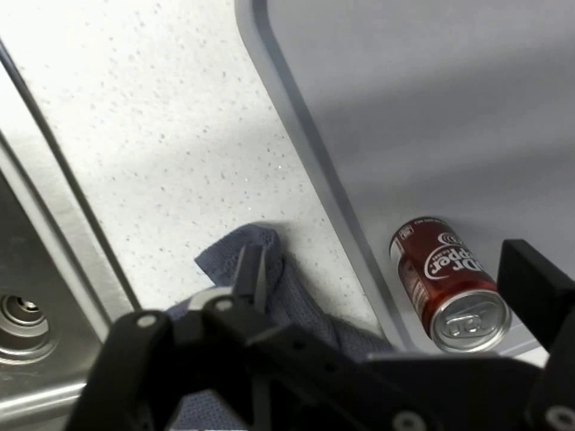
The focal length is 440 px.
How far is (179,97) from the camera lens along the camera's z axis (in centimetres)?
31.0

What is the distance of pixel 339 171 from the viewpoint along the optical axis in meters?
0.34

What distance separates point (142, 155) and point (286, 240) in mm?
129

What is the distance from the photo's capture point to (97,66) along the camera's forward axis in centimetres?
29.8

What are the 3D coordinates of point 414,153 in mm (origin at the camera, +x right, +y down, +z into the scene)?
(99, -48, 338)

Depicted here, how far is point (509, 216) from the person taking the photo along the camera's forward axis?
366mm

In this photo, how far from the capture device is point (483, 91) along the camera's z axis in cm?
32.1

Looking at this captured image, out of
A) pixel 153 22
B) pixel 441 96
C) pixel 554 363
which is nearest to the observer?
pixel 554 363

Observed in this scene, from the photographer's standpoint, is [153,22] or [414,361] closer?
[414,361]

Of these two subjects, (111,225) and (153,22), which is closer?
(153,22)

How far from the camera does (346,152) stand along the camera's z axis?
1.093 feet

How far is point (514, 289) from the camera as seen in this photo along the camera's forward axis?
0.15 metres

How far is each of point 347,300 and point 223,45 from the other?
0.23m

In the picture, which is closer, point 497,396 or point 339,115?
point 497,396

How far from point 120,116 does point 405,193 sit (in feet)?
0.73

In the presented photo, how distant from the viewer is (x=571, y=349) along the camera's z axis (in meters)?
0.09

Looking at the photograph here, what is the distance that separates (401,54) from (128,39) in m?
0.18

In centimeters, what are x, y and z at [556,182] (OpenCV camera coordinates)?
(22.1, -2.7, 35.5)

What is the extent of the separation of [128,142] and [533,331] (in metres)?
0.28

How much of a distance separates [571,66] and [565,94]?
0.067ft

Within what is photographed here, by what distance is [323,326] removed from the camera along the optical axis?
366mm

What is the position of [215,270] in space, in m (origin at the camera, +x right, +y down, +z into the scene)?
(-0.056, 0.044, 0.349)

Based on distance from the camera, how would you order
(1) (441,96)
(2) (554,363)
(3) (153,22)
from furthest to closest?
(1) (441,96) > (3) (153,22) > (2) (554,363)
